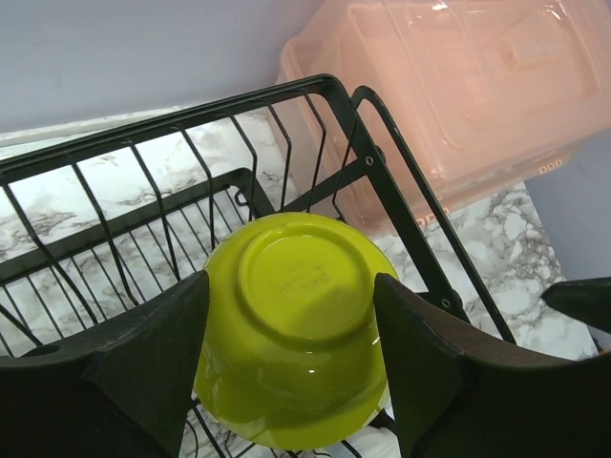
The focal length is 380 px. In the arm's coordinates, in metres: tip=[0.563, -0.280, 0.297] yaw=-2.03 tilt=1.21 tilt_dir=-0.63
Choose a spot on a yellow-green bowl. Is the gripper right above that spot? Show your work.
Yellow-green bowl: pixel (291, 334)
Spot straight below the gripper: (290, 281)
Offset right in the image ≈ -0.003 m
Offset up in the image ≈ -0.021 m
Image right, in the arm's axes = (cos(yaw), sin(yaw)) = (cos(-2.03), sin(-2.03)) = (-0.443, -0.896)
Image up, in the arm's axes = (-sin(yaw), cos(yaw)) = (0.896, -0.443)
Move = offset right * image right + offset up * image up = -0.003 * (-0.443, -0.896) + (-0.021) * (0.896, -0.443) = (-0.017, 0.012) m
Target = tip + move = (0.563, -0.280) + (-0.017, 0.012) = (0.546, -0.268) m
Distance to move = sqrt((-0.017)^2 + 0.012^2) = 0.021 m
Lined up (within 0.02 m)? 0.021 >= 0.02, so no
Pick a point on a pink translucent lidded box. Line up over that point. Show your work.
Pink translucent lidded box: pixel (458, 86)
Spot straight below the gripper: (290, 281)
Offset right in the image ≈ 0.167 m
Offset up in the image ≈ 0.185 m
Image right, in the arm's axes = (cos(yaw), sin(yaw)) = (cos(-2.03), sin(-2.03)) = (-0.443, -0.896)
Image up, in the arm's axes = (-sin(yaw), cos(yaw)) = (0.896, -0.443)
Move = offset right * image right + offset up * image up = 0.167 * (-0.443, -0.896) + 0.185 * (0.896, -0.443) = (0.092, -0.232) m
Target = tip + move = (0.563, -0.280) + (0.092, -0.232) = (0.655, -0.512) m
Distance to move = sqrt(0.092^2 + (-0.232)^2) = 0.250 m
Already lined up (within 0.02 m)? 0.250 >= 0.02, so no
